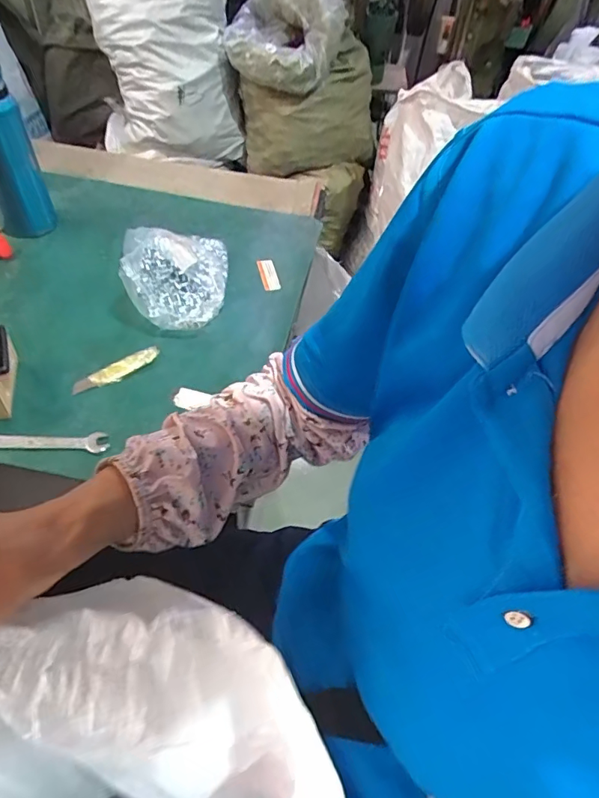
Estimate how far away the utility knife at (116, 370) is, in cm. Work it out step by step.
Edge pixels: (72, 394), (159, 351)
Real span across the view ≈ 12.2 cm
Span in the image = √((159 − 72)² + (394 − 351)²) = 97 px
Focal length ≈ 490 px
Distance from the camera = focal length × real span ÷ span in the image = 490 × 12.2 ÷ 97 = 61.6 cm
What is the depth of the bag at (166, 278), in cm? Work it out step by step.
Edge pixels: (118, 274), (228, 274)
Real span across the view ≈ 16.6 cm
Span in the image = 228 − 118 = 110 px
Distance from the camera = focal length × real span ÷ span in the image = 490 × 16.6 ÷ 110 = 73.9 cm
